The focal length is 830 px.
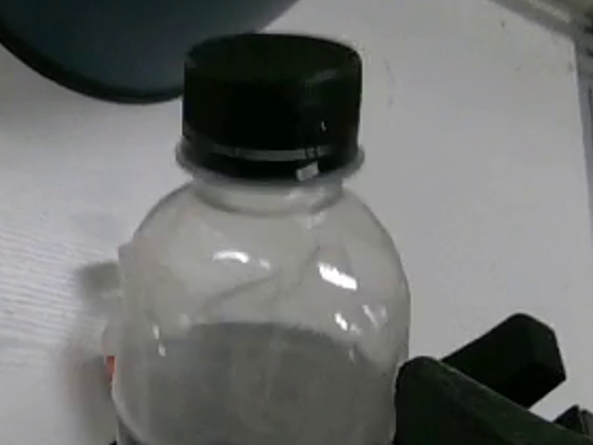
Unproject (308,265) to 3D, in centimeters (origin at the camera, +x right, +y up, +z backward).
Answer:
(0.2, -0.7, -14.0)

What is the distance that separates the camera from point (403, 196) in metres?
0.690

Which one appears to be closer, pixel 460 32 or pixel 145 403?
pixel 145 403

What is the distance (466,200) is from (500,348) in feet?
1.751

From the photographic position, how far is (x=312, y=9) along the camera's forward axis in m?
0.682

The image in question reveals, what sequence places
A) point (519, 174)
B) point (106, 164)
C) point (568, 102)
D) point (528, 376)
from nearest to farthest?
point (528, 376) < point (106, 164) < point (519, 174) < point (568, 102)

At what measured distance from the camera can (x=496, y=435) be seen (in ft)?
0.348

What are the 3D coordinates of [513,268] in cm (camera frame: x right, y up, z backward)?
(18.6, -4.1, -75.4)

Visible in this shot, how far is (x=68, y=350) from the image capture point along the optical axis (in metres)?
0.473

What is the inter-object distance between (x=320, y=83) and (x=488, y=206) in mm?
642

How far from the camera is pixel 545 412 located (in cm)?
73.2

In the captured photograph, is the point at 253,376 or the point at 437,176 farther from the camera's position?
the point at 437,176

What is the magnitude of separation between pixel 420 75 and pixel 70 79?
0.337 meters

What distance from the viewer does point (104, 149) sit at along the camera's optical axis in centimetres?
52.7

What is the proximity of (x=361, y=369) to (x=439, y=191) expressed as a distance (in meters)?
0.582

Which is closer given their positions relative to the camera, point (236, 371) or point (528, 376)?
point (236, 371)

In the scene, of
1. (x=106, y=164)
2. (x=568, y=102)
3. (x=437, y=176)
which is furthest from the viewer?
(x=568, y=102)

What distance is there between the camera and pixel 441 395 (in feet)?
0.420

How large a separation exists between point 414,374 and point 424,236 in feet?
1.826

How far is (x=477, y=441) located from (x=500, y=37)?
0.768 metres

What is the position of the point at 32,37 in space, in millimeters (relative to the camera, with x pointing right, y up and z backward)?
(-159, 113, -493)

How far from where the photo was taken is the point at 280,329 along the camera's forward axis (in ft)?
0.458

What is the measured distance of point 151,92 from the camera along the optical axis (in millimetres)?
547
